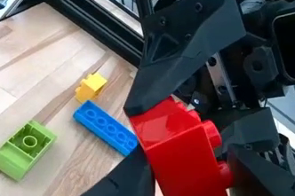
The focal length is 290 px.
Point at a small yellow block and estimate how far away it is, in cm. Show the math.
Position in the image: (93, 84)
Edges: (78, 101), (100, 74)
Span in the image = √((100 - 78)² + (101 - 74)²) = 35 px
Physical span ≈ 4.6 cm
Distance from the camera = focal length · physical span / span in the image = 290 · 4.6 / 35 = 38.1 cm
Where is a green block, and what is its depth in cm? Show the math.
Position in the image: (23, 150)
Edges: (2, 172), (43, 125)
Span in the image = √((43 - 2)² + (172 - 125)²) = 62 px
Physical span ≈ 5.8 cm
Distance from the camera = focal length · physical span / span in the image = 290 · 5.8 / 62 = 27.1 cm
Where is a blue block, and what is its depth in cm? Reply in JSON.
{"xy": [106, 129], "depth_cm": 36.2}
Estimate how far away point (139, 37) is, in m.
0.539
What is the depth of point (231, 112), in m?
0.178
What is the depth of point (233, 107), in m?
0.186
